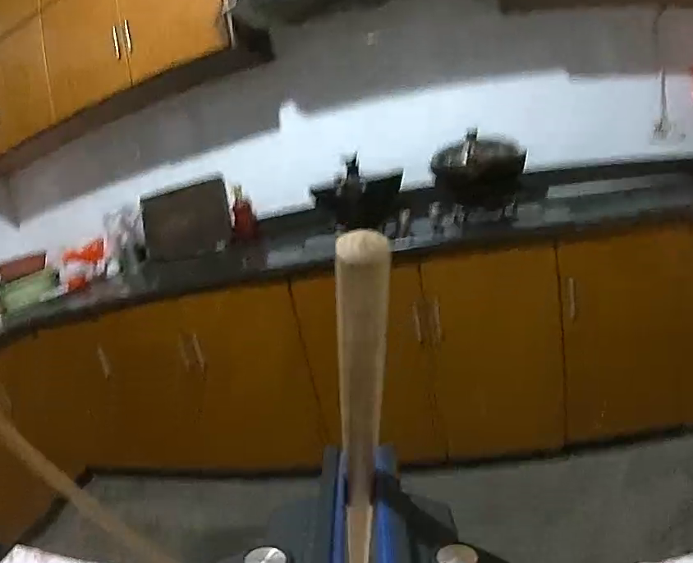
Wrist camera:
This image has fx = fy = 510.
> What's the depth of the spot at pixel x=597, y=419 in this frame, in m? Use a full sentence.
Measured from the camera, the spot at pixel x=597, y=419 is 1.383 meters away.
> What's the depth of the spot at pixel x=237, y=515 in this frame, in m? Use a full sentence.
Measured from the camera, the spot at pixel x=237, y=515 is 1.535 meters away.
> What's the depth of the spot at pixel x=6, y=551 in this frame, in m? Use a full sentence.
Measured from the camera, the spot at pixel x=6, y=551 is 1.356 meters away.
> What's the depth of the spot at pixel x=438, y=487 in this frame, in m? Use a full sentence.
Measured from the camera, the spot at pixel x=438, y=487 is 1.481 meters away.
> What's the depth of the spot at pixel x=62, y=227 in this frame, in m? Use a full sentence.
Measured from the camera, the spot at pixel x=62, y=227 is 2.283 meters away.
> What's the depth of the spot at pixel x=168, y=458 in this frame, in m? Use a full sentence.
Measured from the camera, the spot at pixel x=168, y=458 is 1.770 meters away.
